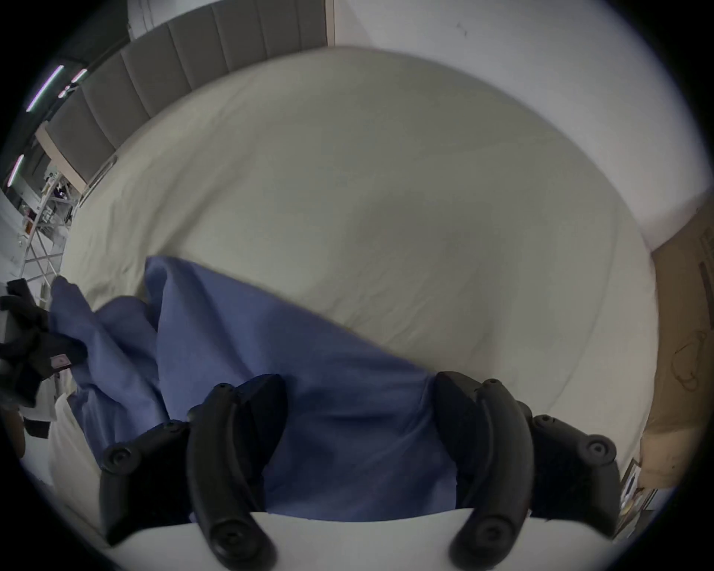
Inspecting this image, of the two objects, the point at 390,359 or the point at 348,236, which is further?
the point at 348,236

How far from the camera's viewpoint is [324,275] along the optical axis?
0.113 m

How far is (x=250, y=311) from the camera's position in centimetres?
10.5

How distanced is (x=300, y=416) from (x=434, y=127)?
27.5 cm

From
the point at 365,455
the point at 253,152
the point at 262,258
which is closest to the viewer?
the point at 365,455

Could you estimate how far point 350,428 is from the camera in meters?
0.097

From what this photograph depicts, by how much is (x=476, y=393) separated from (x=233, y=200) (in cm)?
18.9

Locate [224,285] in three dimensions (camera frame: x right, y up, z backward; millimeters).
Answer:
(-78, 0, -109)

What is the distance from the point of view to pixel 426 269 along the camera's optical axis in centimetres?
11.6

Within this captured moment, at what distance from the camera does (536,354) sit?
0.098 metres

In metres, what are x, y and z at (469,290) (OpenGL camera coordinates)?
(0.065, -0.003, -0.112)

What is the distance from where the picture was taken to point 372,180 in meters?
0.139

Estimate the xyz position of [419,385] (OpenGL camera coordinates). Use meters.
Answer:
(0.031, -0.049, -0.095)

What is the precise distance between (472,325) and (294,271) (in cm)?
10.3

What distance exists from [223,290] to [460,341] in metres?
0.136

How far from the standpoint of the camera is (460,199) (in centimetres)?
13.6

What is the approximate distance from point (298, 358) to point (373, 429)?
55 mm

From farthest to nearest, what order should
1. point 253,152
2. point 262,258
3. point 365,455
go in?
1. point 253,152
2. point 262,258
3. point 365,455

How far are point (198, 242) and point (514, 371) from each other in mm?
220

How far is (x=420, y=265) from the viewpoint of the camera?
116mm

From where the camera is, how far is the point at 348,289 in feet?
0.362

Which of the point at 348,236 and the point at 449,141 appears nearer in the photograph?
the point at 348,236

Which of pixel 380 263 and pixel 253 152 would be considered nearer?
pixel 380 263
